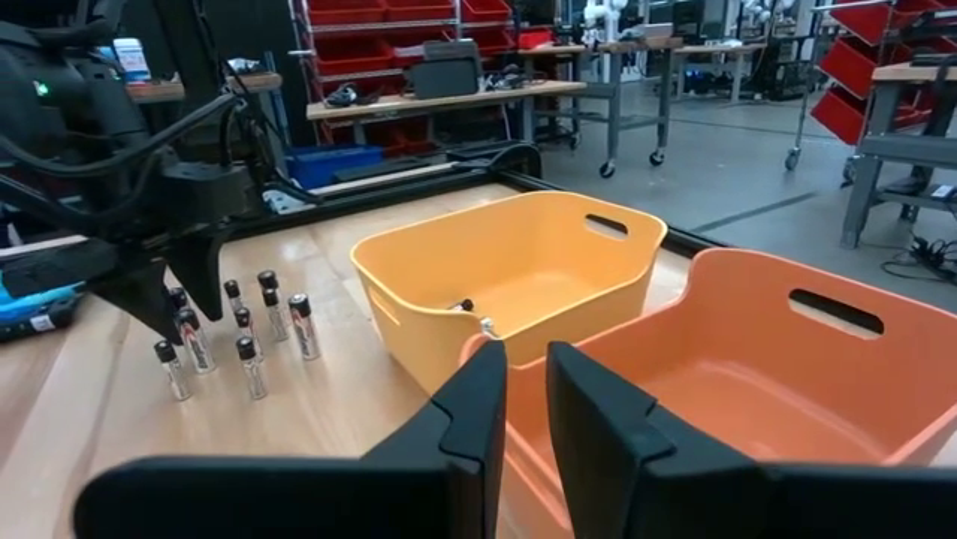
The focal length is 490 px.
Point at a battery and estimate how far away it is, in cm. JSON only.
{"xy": [301, 309], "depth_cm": 34.4}
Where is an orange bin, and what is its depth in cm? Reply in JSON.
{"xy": [812, 390], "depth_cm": 26.9}
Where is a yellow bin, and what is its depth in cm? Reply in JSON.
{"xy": [543, 255], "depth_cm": 44.0}
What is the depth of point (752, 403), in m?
0.280
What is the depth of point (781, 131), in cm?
457.5
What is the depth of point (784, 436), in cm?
25.6
